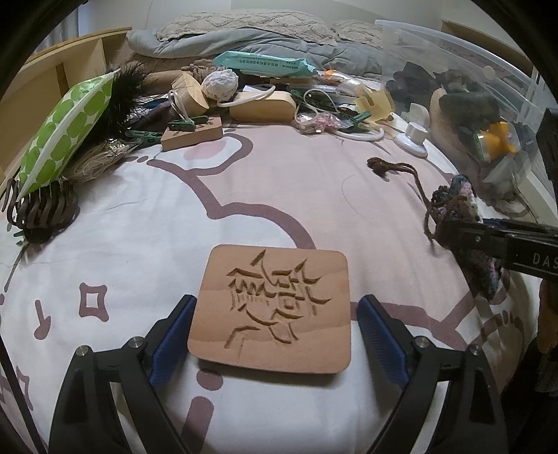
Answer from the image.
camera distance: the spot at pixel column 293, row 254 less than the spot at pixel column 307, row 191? yes
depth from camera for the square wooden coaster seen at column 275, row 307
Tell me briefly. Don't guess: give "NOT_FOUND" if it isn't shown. Close to 9.4 centimetres.
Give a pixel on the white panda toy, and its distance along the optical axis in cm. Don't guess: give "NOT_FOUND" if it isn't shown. NOT_FOUND
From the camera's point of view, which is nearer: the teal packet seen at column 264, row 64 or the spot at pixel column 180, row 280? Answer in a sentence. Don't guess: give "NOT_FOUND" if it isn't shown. The closer one is the spot at pixel column 180, row 280.
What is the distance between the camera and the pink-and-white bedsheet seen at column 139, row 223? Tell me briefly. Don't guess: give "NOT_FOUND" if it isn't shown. 13.9 centimetres or so.
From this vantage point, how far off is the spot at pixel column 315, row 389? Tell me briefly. Roughly 8.1 centimetres from the viewpoint.
